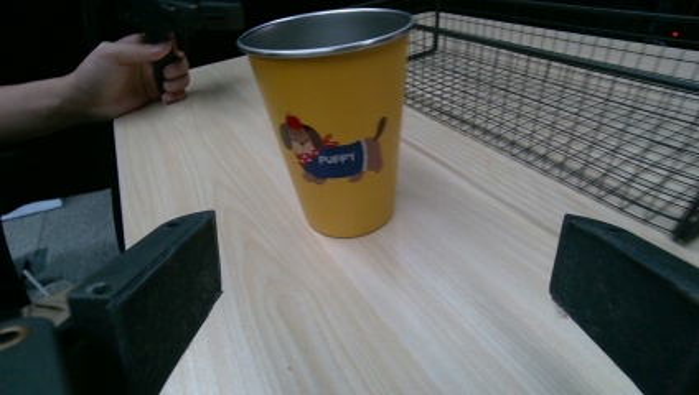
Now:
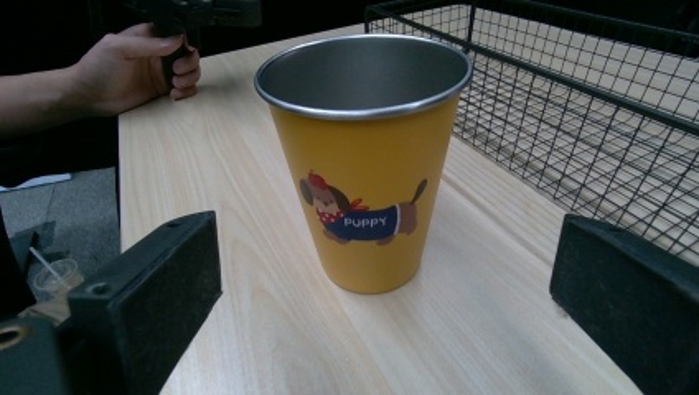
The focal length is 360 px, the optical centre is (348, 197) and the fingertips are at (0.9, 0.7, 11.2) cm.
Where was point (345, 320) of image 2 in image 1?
[327, 258]
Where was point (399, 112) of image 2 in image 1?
[356, 47]
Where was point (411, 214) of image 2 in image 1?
[376, 151]
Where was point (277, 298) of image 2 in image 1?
[267, 247]
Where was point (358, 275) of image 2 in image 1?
[336, 218]
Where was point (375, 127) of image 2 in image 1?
[337, 63]
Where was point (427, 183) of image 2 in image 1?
[387, 121]
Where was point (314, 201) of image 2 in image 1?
[292, 144]
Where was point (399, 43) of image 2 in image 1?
[359, 15]
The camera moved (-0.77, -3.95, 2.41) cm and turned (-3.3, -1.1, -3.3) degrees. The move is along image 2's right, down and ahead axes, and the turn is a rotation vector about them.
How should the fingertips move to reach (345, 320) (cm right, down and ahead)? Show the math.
Same point in image 1: (327, 258)
Lens distortion: small
With the camera's turn undone = (327, 258) rotated by (3.3, 1.1, 3.3) degrees = (331, 236)
Disparity in y = 236 - 320 = -84 px
Pixels from centre = 236 - 197 = 39 px
Depth = (focal length * move down - pixels from centre * move ahead) / disparity = (360 * (-3.95) - 39 * 2.41) / (-84) = (-1422 - 93.99) / (-84) = -1515.99 / (-84) = 18.0 cm
Right of the camera = (x - centre x) * depth / focal length = (345 - 348) * 18.0 / 360 = -0.1 cm
Down from the camera = (y - centre y) * depth / focal length = (320 - 197) * 18.0 / 360 = 6.2 cm
From the fingertips = (right, down, depth) - fingertips = (-0.1, 6.2, 18.0) - (0.9, 0.7, 11.2) = (-1.0, 5.5, 6.8) cm
Would closing now pinch that exact spot? no
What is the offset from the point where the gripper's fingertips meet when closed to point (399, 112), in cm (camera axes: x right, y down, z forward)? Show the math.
Same point in image 1: (356, 47)
Lens distortion: small
With the camera's turn undone = (356, 47) rotated by (3.3, 1.1, 3.3) degrees = (373, 23)
Disparity in y = 23 - 112 = -89 px
Pixels from centre = 23 - 197 = -174 px
Depth = (focal length * move down - pixels from centre * move ahead) / disparity = (360 * (-3.95) - (-174) * 2.41) / (-89) = (-1422 - (-419.34)) / (-89) = -1002.66 / (-89) = 11.3 cm
Right of the camera = (x - centre x) * depth / focal length = (399 - 348) * 11.3 / 360 = 1.6 cm
Down from the camera = (y - centre y) * depth / focal length = (112 - 197) * 11.3 / 360 = -2.7 cm
From the fingertips = (right, down, depth) - fingertips = (1.6, -2.7, 11.3) - (0.9, 0.7, 11.2) = (0.7, -3.4, 0.1) cm
Would closing now pinch that exact spot? no
